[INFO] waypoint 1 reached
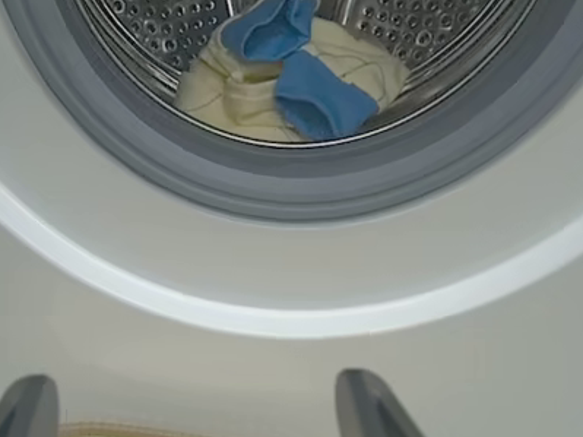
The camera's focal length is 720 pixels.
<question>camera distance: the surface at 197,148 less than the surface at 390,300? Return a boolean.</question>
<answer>true</answer>
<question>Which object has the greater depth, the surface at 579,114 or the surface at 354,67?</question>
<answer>the surface at 354,67</answer>
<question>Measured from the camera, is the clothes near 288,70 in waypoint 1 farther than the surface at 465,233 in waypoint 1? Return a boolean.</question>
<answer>true</answer>
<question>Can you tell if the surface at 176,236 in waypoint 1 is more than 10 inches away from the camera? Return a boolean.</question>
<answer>true</answer>
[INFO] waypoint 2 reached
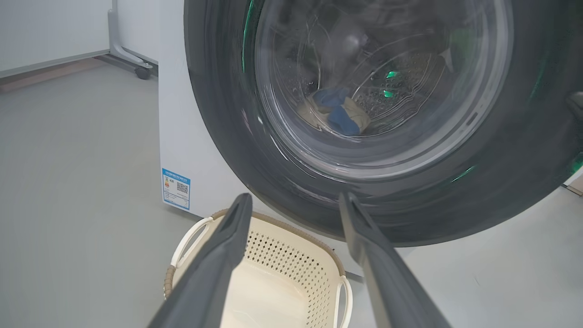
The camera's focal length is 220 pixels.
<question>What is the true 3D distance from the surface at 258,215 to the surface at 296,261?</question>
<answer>5.0 inches</answer>
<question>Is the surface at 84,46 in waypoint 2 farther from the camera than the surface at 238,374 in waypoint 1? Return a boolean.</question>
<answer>true</answer>
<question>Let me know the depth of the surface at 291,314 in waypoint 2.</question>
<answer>17.5 inches</answer>
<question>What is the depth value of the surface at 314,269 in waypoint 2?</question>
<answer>17.8 inches</answer>
